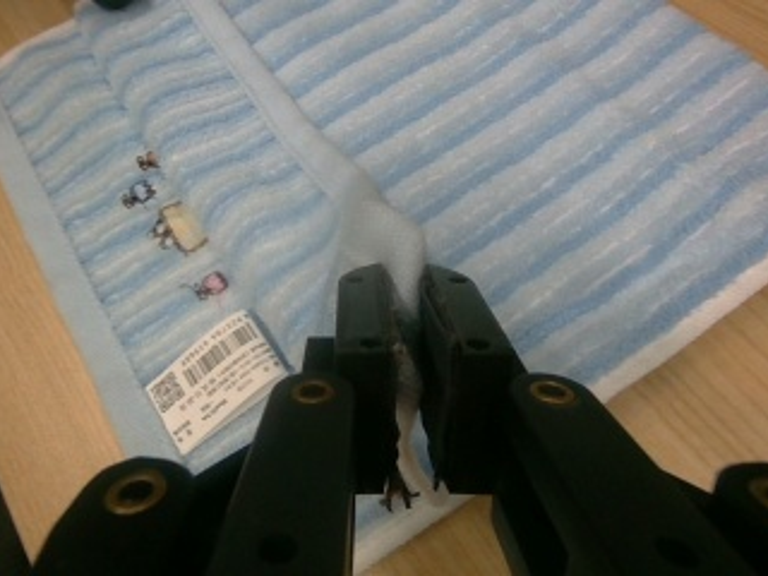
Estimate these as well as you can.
<question>To move the towel at x=550, y=147 away from the middle of the image, do I slide it left or right?</question>
<answer>right</answer>
<question>If the robot turned its wrist camera as little as possible so that the towel at x=550, y=147 ended up dead centre, would it turn right or left?</question>
<answer>right</answer>
